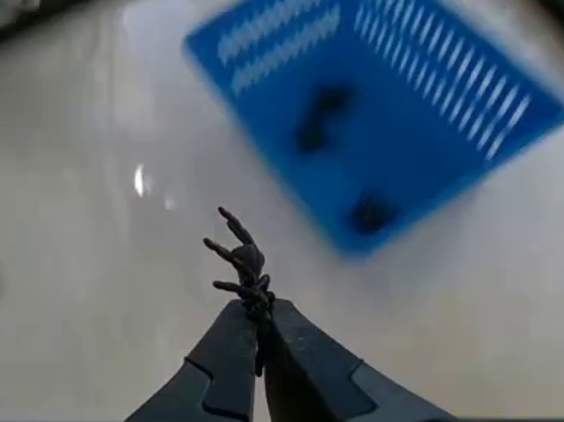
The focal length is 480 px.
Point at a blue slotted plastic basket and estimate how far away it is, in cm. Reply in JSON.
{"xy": [448, 111], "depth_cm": 25.4}
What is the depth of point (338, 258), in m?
0.252
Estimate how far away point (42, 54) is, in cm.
35.8
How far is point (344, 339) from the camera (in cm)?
23.8
